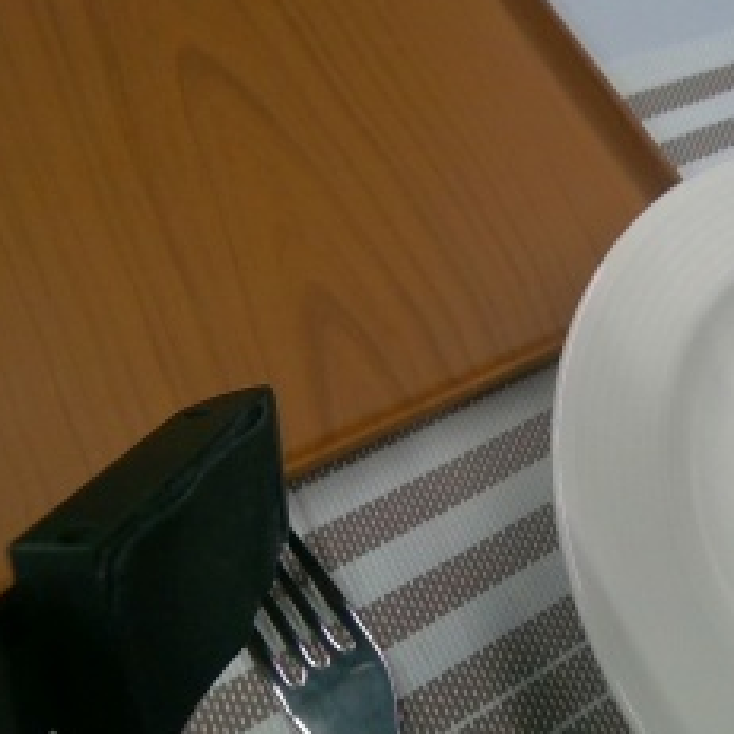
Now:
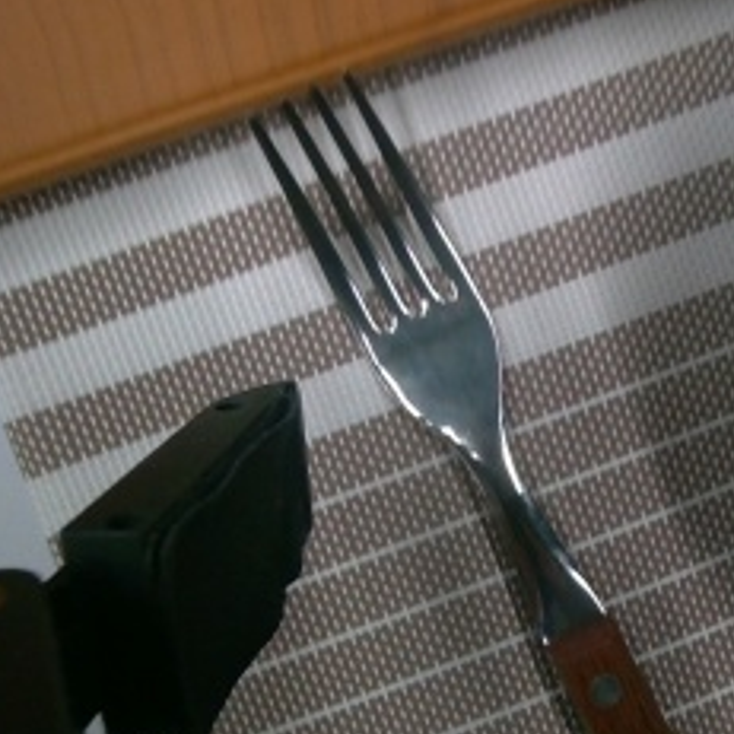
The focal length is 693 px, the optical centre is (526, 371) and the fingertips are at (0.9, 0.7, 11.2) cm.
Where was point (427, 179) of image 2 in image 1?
[324, 554]
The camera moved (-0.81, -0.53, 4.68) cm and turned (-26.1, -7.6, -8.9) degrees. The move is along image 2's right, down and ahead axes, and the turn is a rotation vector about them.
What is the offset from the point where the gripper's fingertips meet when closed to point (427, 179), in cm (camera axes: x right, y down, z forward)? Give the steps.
Same point in image 1: (324, 554)
Lens distortion: small, but the parallax is too slight for a reliable depth
Estimated depth ≈ 13.2 cm
Right of the camera = (x - centre x) × depth / focal length = (427 - 526) × 13.2 / 693 = -1.9 cm
Down from the camera = (y - centre y) × depth / focal length = (179 - 371) × 13.2 / 693 = -3.7 cm
Offset = (right, down, depth) - fingertips = (-1.9, -3.7, 13.2) - (0.9, 0.7, 11.2) = (-2.8, -4.4, 2.0) cm
If I closed now, would that point be between the fingertips? no
